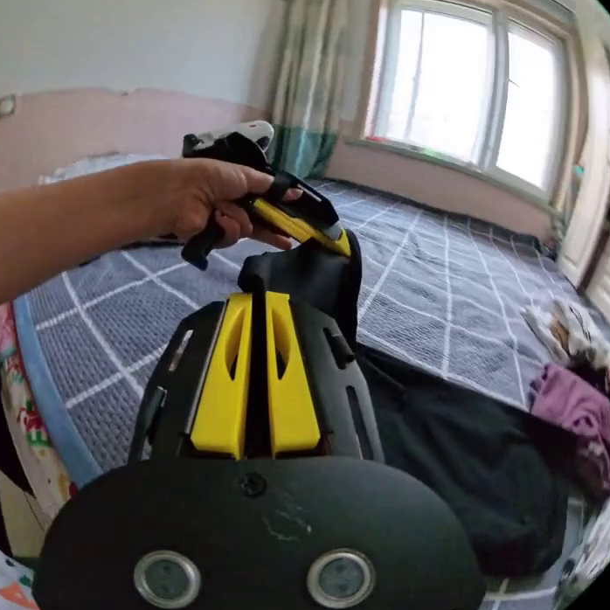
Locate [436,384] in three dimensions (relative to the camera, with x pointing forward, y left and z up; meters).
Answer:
(0.354, -0.211, -0.124)

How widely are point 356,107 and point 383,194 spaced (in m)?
0.735

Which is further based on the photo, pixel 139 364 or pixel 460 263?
pixel 460 263

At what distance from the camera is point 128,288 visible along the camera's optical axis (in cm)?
40.9

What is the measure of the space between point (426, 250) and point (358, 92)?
153.1 centimetres

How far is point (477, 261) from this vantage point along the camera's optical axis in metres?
0.966

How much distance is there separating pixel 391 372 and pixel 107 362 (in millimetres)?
428

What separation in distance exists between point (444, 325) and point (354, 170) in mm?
1708

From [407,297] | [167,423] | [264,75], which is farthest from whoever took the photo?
[264,75]

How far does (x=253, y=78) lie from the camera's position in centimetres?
135.3

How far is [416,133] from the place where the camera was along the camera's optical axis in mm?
1713

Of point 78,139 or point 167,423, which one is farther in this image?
point 78,139

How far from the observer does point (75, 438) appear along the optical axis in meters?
0.174

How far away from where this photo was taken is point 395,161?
5.431ft

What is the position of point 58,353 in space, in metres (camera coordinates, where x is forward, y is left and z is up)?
(0.248, 0.371, -0.079)

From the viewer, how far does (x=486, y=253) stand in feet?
3.672

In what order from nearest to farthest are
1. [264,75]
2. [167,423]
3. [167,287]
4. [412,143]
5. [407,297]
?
1. [167,423]
2. [167,287]
3. [407,297]
4. [264,75]
5. [412,143]

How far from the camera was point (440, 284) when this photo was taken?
27.48 inches

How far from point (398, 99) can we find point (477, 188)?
1.011 meters

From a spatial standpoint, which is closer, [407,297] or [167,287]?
[167,287]

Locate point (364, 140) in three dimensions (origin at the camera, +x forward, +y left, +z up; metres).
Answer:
(1.658, -0.506, 1.271)

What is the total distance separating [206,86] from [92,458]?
1.863 meters

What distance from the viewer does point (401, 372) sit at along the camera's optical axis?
375 mm
